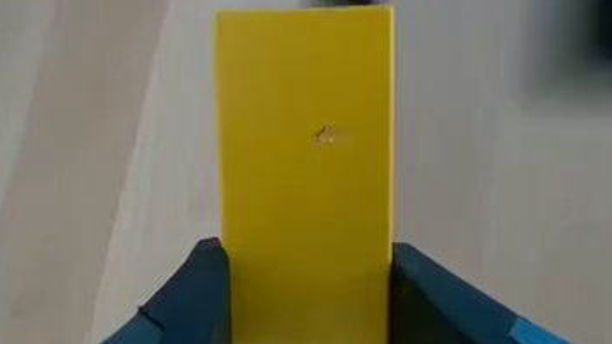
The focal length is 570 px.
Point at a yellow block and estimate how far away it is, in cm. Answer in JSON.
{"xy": [304, 58], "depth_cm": 9.1}
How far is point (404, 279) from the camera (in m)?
0.091
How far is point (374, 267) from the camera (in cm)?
9.5
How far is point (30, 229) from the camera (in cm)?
23.9
